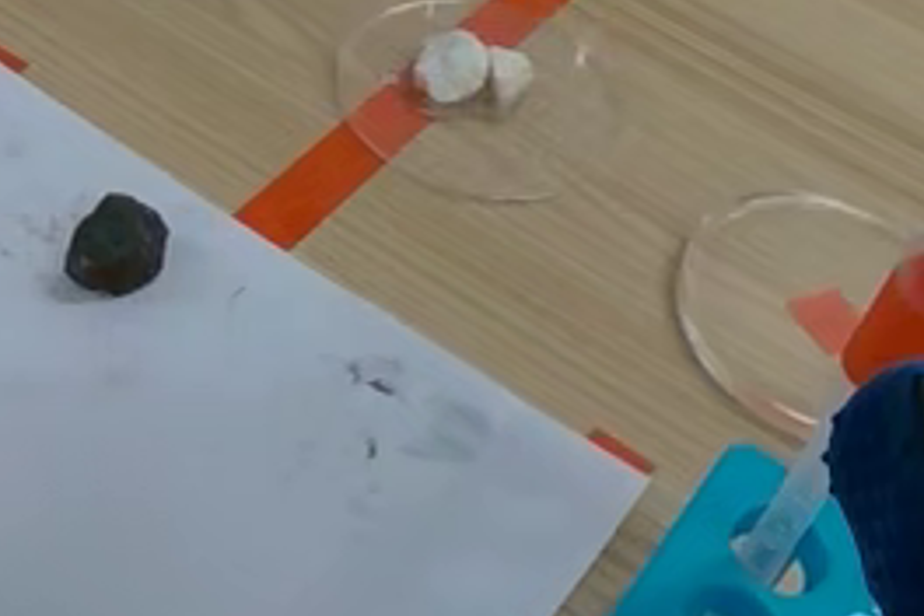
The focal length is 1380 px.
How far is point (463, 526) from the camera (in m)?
0.336
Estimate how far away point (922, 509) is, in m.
0.100
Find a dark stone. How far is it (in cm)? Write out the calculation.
Location: (117, 257)
Edge pixels: (104, 292), (134, 202)
Apparent size = sqrt((134 - 104)^2 + (292 - 202)^2) = 95 px
True size: about 2.5 cm
Depth = focal length * true size / apparent size = 1380 * 2.5 / 95 = 36.3 cm
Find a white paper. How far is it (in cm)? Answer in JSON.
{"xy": [117, 607], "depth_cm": 30.9}
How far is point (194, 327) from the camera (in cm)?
36.0
